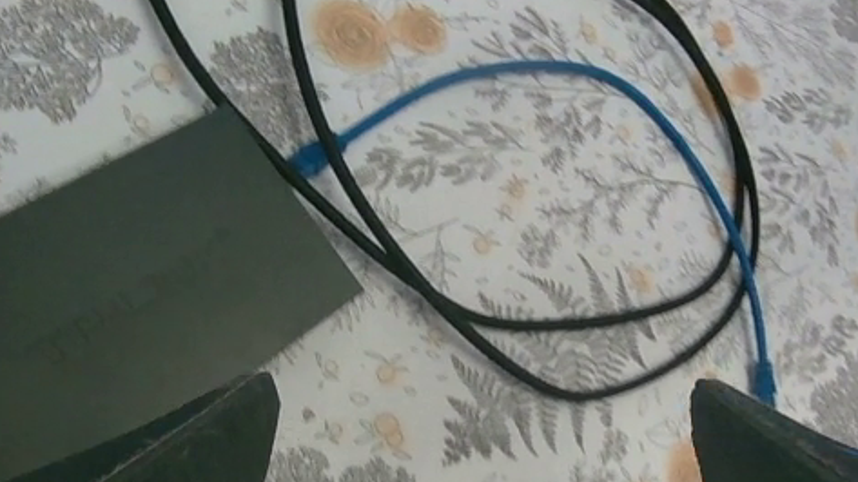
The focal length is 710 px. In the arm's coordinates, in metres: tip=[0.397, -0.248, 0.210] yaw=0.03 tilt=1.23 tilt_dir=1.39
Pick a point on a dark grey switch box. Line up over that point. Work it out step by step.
Dark grey switch box: pixel (93, 310)
Going straight down, the gripper lands at: (267, 458)
Error right in the picture: about -0.075 m
Error up in the picture: about 0.048 m
Picture right, in the arm's axes = (cos(yaw), sin(yaw)) = (cos(0.03), sin(0.03)) = (1.000, 0.030)
Picture up, in the arm's axes = (-sin(yaw), cos(yaw)) = (-0.030, 1.000)
Move = error right * picture right + error up * picture up = -0.075 * (1.000, 0.030) + 0.048 * (-0.030, 1.000) = (-0.076, 0.046) m
Target = tip + move = (0.397, -0.248) + (-0.076, 0.046) = (0.321, -0.202) m
Length of the move = sqrt((-0.076)^2 + 0.046^2) = 0.089 m
Lined up before moving (within 0.02 m)? 0.089 >= 0.02, so no
